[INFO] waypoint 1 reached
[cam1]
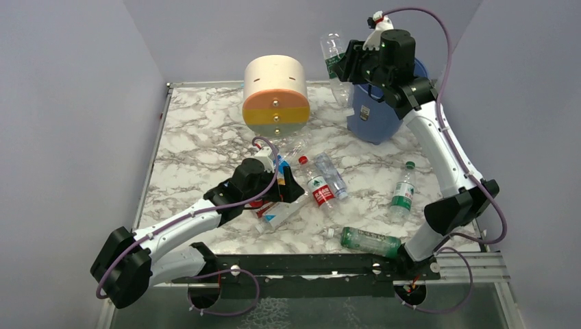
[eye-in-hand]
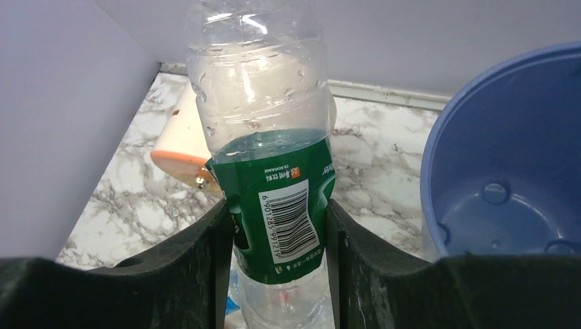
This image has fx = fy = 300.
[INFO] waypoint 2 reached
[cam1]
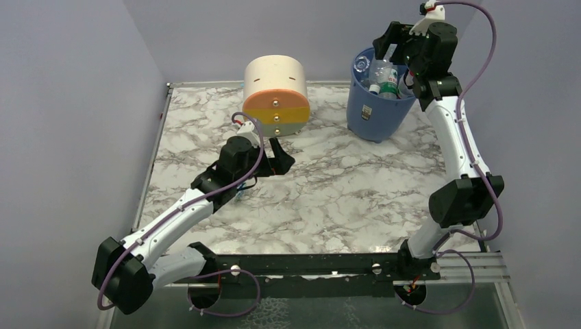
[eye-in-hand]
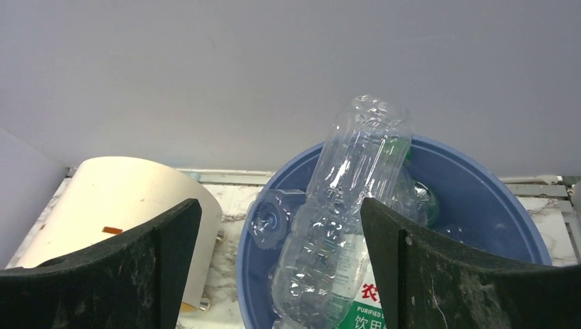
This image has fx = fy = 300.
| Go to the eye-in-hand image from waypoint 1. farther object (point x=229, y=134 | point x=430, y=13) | Point x=430, y=13 |
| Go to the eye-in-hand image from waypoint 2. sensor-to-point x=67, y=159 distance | 0.793 m |
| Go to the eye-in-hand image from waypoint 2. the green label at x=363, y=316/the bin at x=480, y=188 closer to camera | The green label |
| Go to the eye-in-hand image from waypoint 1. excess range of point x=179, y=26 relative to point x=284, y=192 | 0.521 m |
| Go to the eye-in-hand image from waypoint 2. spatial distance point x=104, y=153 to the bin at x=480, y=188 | 0.782 m |
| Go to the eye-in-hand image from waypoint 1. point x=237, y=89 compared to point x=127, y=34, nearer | Point x=237, y=89 |
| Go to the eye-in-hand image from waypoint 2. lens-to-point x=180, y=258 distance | 0.122 m |
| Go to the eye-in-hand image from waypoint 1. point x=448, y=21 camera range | 0.400 m |
